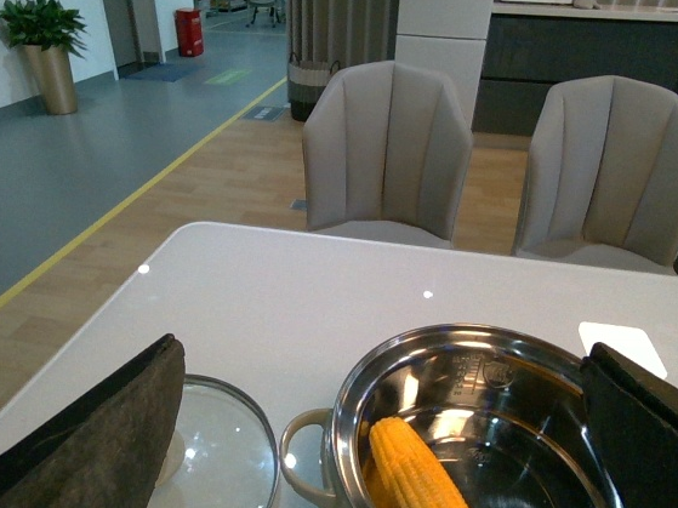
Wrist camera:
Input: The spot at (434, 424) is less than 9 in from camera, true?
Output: No.
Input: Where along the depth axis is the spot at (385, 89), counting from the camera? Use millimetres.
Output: ~1412 mm.
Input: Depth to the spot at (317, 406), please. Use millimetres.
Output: ~537 mm.
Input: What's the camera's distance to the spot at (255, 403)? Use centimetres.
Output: ~52.5 cm.
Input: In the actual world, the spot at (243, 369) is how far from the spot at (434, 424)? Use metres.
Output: ~0.254 m.
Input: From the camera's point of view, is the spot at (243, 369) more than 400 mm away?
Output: Yes.
